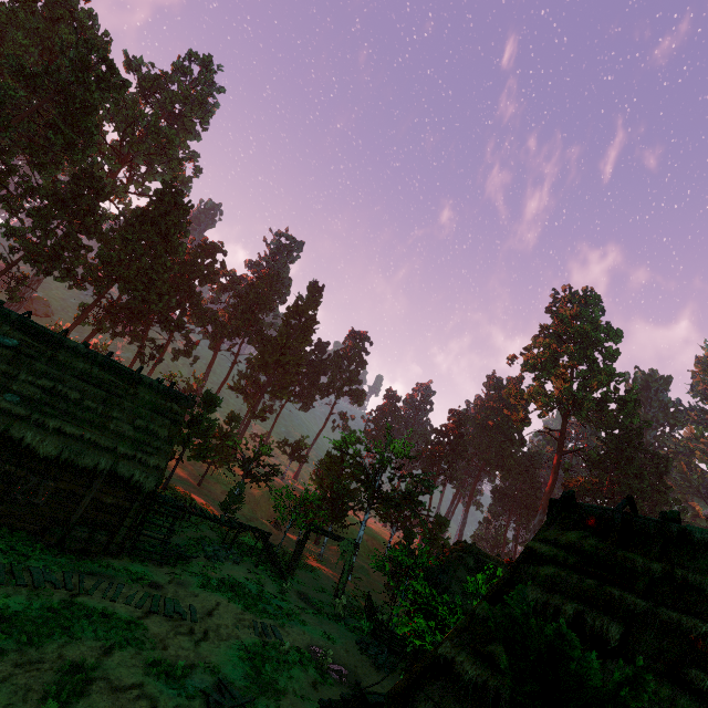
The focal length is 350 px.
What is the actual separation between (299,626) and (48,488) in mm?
12597

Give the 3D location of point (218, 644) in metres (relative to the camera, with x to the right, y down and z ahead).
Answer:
(-4.66, 9.99, 12.18)

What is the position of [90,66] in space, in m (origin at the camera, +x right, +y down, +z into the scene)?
(-29.44, -32.03, 39.50)

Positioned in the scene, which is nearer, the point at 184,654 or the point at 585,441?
the point at 184,654

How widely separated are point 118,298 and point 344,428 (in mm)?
40044

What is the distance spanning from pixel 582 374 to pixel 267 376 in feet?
167

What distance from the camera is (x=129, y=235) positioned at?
128 feet

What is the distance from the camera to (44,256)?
36.0 metres

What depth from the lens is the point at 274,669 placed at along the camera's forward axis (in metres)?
11.8

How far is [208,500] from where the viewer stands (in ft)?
117

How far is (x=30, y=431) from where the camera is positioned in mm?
14469

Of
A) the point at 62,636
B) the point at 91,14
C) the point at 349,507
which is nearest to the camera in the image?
the point at 62,636

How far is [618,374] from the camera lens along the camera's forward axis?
5516 centimetres

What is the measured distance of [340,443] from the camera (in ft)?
121

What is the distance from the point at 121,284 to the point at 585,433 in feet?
268

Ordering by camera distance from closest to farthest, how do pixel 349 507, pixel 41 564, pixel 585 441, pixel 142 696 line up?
1. pixel 142 696
2. pixel 41 564
3. pixel 349 507
4. pixel 585 441

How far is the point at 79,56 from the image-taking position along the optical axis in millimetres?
36688

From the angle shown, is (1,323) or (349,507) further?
(349,507)

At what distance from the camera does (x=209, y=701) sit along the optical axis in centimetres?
909

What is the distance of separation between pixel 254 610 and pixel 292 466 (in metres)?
55.7

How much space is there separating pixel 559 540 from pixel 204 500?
33.6 metres

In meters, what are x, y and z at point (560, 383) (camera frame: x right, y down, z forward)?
(29.91, 4.25, 51.31)

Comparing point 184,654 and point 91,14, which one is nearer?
point 184,654
